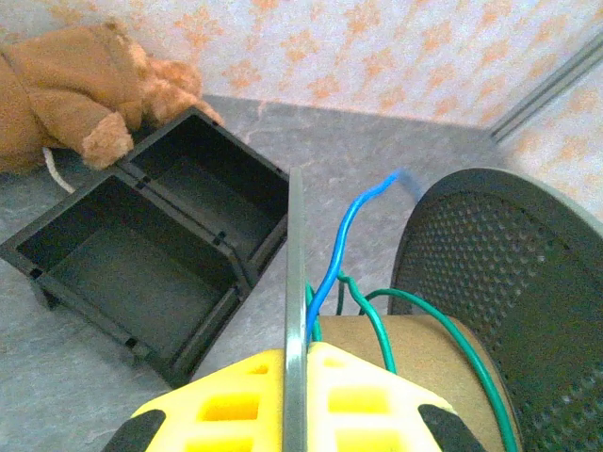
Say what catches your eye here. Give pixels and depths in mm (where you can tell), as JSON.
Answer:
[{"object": "black two-compartment tray", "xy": [236, 282], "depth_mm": 373}, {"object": "round grey spool", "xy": [490, 265], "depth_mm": 177}, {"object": "brown soft toy", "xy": [76, 85], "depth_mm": 343}, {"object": "thin green cable", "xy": [490, 386]}]

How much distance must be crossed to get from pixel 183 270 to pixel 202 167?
0.472ft

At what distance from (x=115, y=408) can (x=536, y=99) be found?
0.91 meters

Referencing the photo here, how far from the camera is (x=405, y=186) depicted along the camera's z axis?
624mm

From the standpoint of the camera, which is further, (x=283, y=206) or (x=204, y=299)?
(x=283, y=206)

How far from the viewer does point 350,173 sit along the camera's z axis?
58.6 centimetres

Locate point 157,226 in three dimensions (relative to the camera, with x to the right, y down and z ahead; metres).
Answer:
(-0.139, 0.000, 0.369)

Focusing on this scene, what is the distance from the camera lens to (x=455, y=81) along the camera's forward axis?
2.245 feet

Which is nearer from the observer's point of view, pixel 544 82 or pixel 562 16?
pixel 562 16

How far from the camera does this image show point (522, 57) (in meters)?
0.68

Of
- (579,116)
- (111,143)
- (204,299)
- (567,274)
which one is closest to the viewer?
(567,274)

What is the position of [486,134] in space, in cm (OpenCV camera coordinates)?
(42.6, -20.8, 82.7)

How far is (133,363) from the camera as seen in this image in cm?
34.4

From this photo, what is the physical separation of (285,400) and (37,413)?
1.123 ft

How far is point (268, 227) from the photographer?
473 mm

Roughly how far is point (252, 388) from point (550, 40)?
82.7 centimetres

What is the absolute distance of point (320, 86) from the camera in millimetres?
602

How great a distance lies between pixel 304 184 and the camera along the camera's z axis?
53.7 cm
